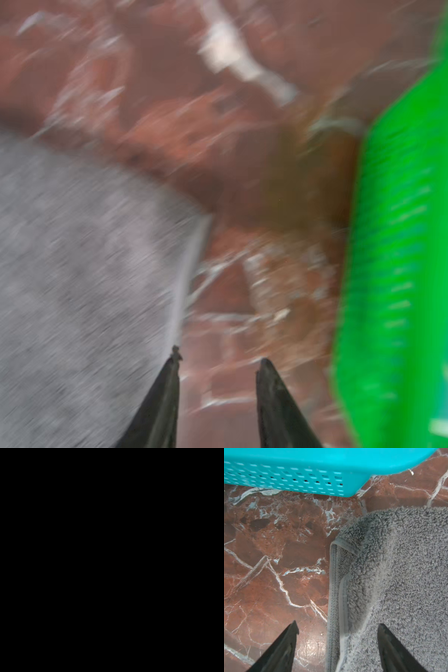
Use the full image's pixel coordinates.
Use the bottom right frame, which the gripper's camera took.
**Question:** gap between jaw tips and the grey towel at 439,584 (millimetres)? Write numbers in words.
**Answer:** One hundred twenty-four millimetres.

